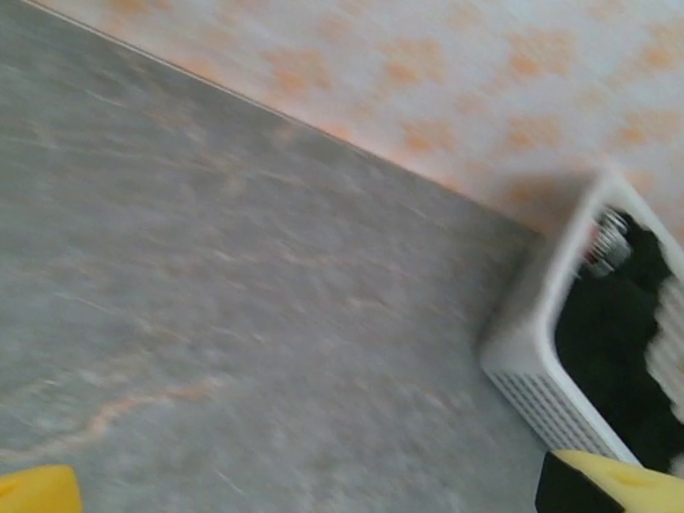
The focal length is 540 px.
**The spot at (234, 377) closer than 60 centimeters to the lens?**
yep

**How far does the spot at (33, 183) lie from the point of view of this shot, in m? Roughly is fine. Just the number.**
0.34

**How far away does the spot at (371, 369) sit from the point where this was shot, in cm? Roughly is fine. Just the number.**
44

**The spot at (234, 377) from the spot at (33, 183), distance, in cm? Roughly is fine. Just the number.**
19

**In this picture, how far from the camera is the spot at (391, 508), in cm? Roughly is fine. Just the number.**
41

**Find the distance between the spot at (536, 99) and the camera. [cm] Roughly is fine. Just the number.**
47

